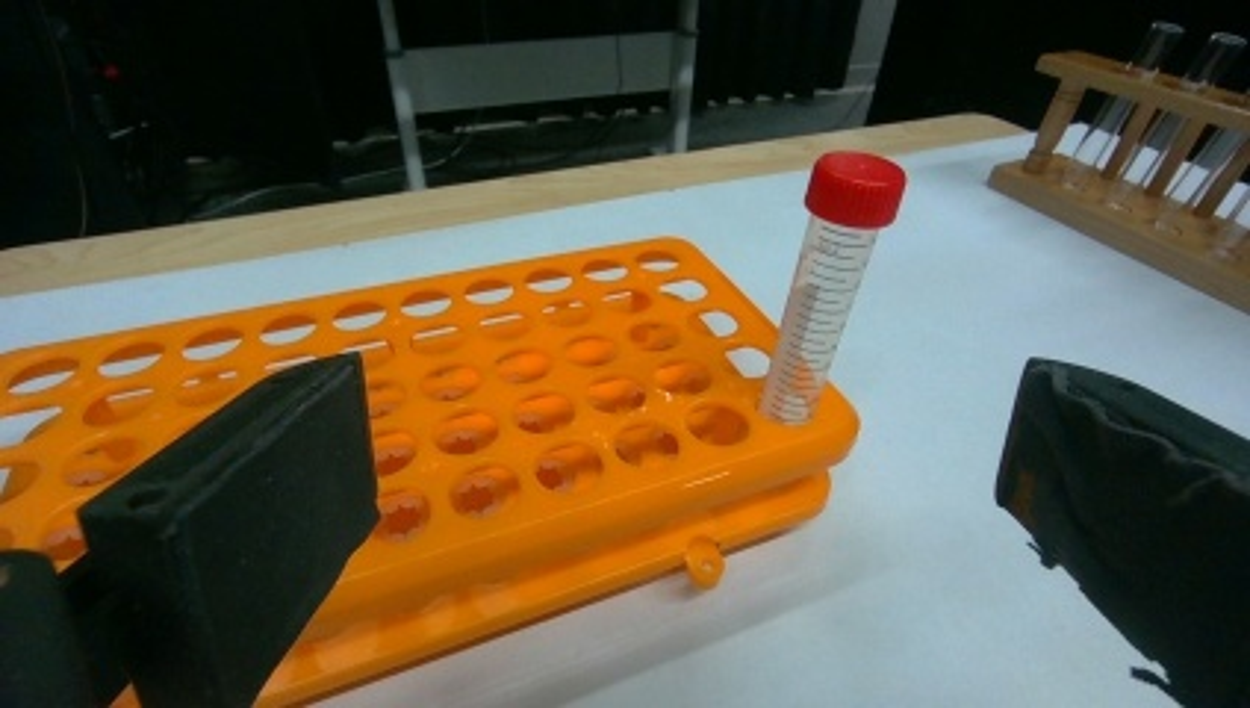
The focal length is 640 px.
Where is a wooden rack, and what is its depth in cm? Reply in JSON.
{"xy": [1174, 249], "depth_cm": 34.9}
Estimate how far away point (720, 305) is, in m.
0.232
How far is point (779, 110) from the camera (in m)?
2.424
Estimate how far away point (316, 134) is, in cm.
144.6
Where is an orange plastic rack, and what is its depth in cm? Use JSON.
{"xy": [585, 461], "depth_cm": 17.7}
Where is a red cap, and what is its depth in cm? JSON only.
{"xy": [856, 184], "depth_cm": 14.1}
